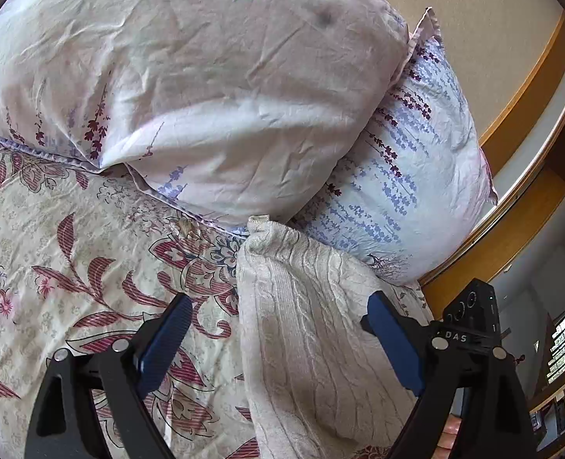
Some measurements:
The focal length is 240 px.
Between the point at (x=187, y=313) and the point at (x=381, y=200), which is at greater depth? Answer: the point at (x=381, y=200)
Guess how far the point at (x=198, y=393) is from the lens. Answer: 122 mm
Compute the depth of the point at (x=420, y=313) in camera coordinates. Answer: 491 mm
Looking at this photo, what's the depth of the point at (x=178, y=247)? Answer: 200 mm
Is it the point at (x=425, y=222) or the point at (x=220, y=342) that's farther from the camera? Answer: the point at (x=425, y=222)
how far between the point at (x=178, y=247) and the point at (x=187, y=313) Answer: 108 mm
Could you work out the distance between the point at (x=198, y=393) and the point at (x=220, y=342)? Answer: 46 mm
